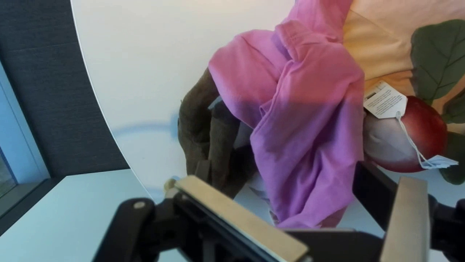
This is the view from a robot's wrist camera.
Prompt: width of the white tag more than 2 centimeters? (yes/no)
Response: yes

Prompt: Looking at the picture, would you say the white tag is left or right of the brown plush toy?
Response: right

